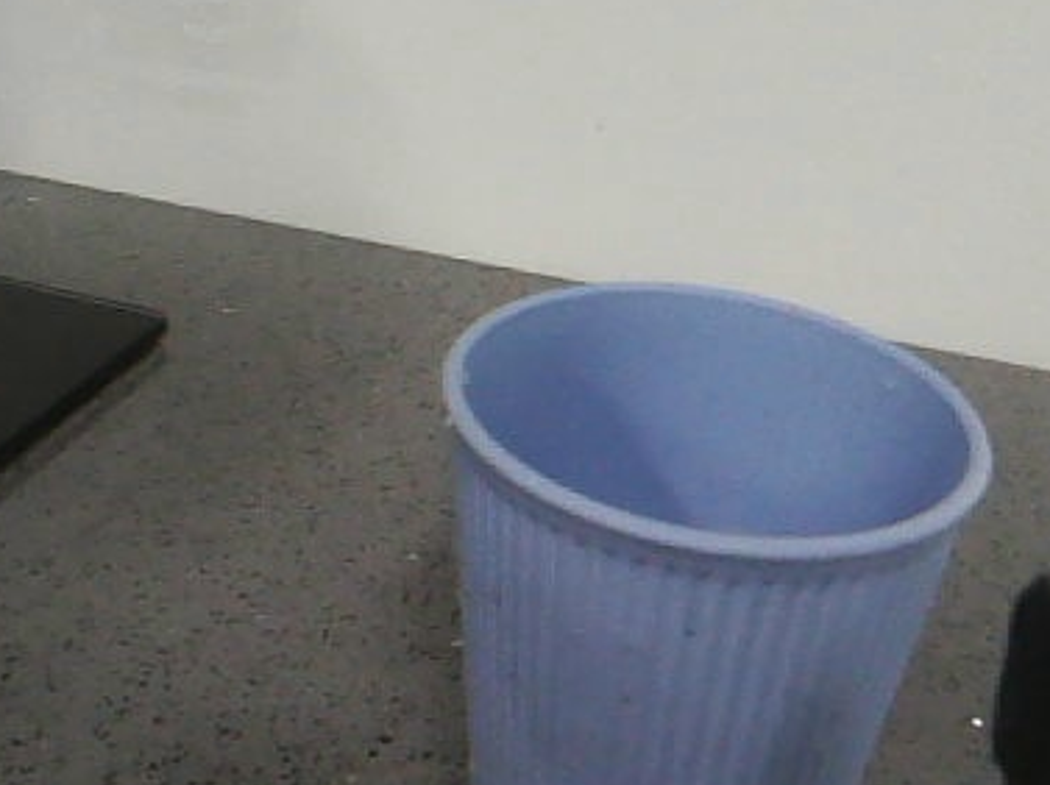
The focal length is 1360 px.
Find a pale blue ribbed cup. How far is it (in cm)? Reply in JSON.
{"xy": [722, 485], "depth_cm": 24.4}
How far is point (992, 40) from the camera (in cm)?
44.0
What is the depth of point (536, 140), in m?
0.498
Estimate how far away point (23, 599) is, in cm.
32.1
